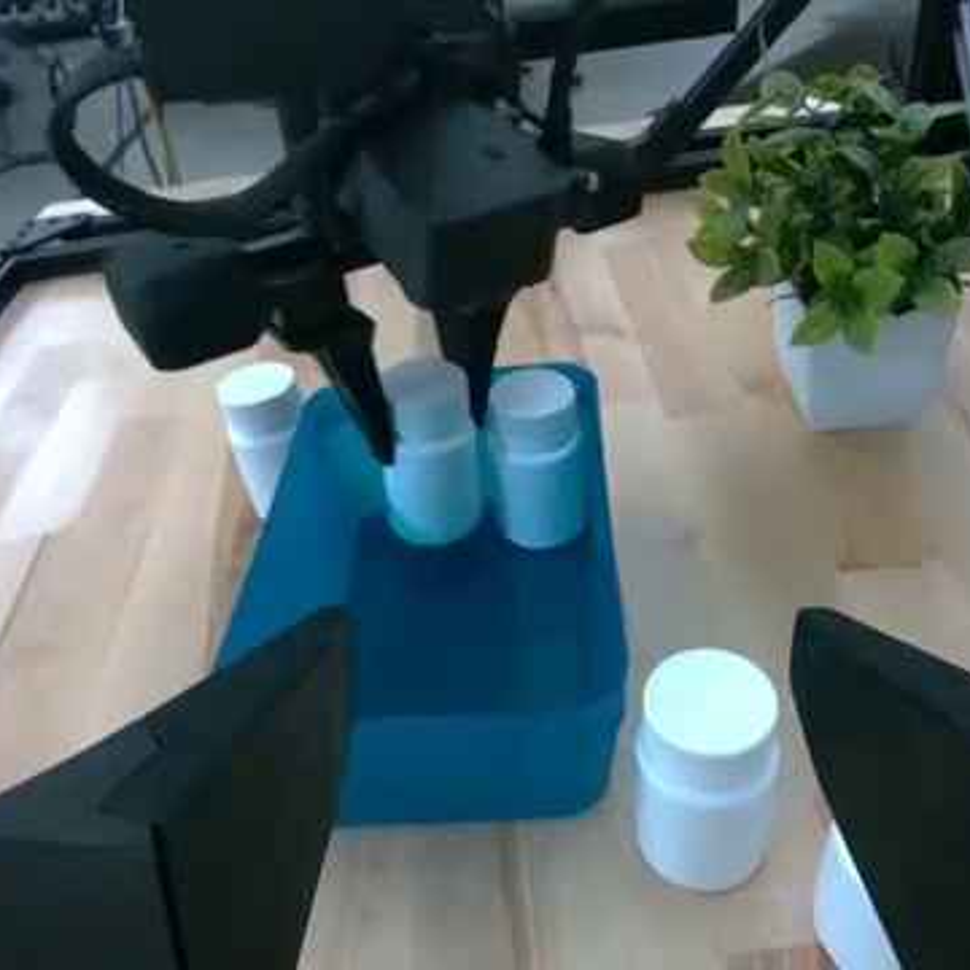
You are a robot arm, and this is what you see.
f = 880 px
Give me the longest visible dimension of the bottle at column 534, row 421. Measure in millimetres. Around 79 millimetres long.
